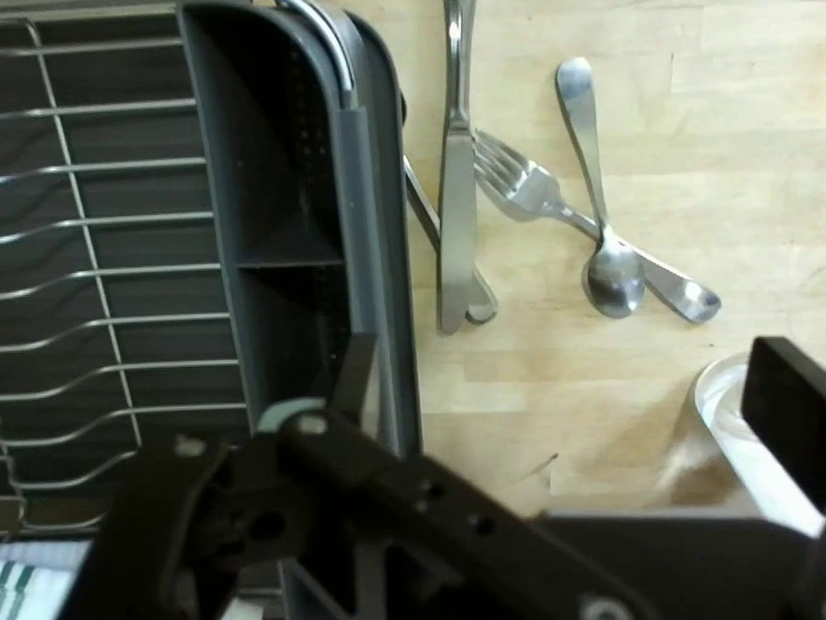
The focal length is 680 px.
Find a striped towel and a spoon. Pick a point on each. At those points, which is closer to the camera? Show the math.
Striped towel: at (3, 581), depth ≈ 38.2 cm
Spoon: at (613, 275), depth ≈ 43.4 cm
Depths: 38.2 < 43.4
Closer: striped towel
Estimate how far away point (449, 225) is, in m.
0.429
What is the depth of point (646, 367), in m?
0.460
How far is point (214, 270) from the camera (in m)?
0.399
